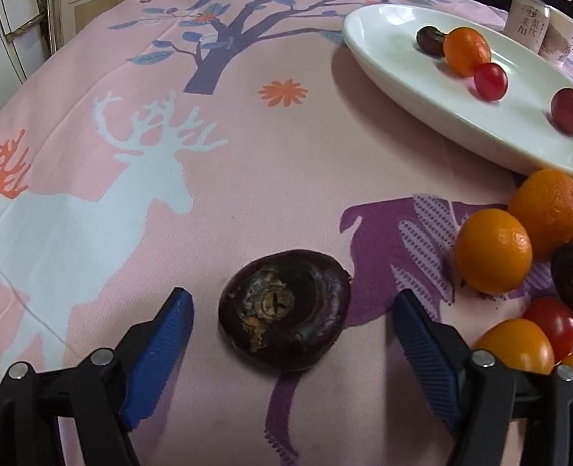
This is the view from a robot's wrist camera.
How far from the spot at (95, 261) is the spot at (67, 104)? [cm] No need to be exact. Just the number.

15

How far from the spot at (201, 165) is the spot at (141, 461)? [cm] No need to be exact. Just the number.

14

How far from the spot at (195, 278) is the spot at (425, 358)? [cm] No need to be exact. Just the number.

9

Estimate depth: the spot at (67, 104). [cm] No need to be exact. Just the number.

18

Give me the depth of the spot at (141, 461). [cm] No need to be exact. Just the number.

8

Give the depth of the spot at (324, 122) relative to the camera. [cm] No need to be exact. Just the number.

18

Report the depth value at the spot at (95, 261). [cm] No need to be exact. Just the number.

12

